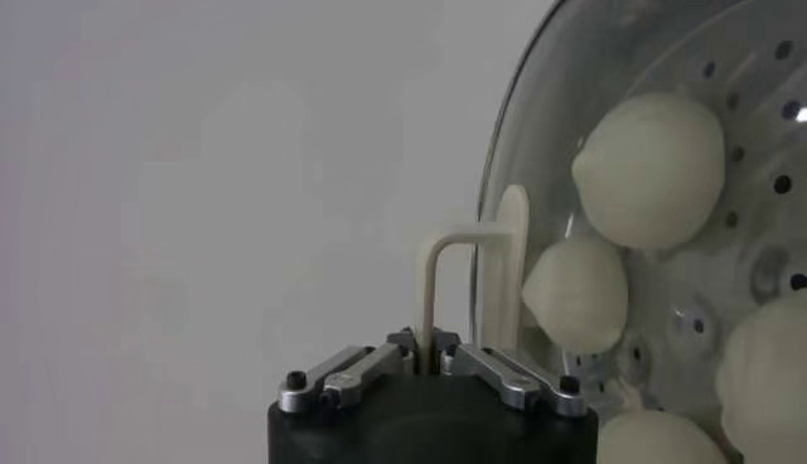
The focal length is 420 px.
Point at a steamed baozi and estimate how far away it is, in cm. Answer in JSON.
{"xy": [651, 164], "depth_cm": 18.0}
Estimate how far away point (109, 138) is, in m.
0.42
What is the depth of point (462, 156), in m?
0.45
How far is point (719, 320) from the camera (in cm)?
18.4
